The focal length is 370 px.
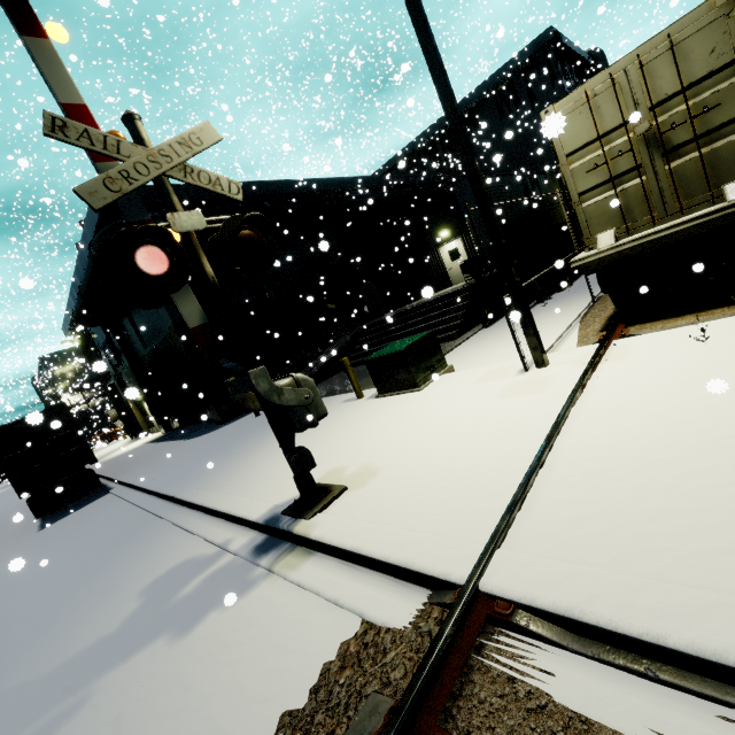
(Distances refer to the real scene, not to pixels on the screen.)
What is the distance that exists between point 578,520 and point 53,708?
520 cm

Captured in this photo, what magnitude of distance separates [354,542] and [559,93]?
36.4 meters

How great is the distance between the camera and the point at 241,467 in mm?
8172

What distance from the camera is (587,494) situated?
2996mm

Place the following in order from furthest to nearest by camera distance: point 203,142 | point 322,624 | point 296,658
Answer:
point 203,142 → point 322,624 → point 296,658

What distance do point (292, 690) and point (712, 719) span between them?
2.48m

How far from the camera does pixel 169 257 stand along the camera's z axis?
397cm

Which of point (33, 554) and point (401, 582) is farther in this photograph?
point (33, 554)

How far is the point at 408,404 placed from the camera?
7.52 metres

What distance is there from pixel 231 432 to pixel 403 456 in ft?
32.9

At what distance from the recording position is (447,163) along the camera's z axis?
3531 cm

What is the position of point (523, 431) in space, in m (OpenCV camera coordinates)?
(1.89, 0.77, 4.46)

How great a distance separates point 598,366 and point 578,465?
8.63 ft

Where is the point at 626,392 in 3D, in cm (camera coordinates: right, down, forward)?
(305, 29, 433)

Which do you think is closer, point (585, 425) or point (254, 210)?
point (585, 425)

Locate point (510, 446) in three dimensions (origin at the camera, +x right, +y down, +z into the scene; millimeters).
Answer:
(1646, 906, 4230)

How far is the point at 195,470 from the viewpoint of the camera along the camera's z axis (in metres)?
9.86

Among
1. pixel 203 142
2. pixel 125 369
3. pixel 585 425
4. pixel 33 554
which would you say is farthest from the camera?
pixel 125 369

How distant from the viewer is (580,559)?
2443mm

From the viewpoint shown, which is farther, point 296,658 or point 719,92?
point 719,92

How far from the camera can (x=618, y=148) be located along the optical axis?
6.16 meters

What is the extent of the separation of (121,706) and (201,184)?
538 centimetres

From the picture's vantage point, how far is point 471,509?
11.3 ft
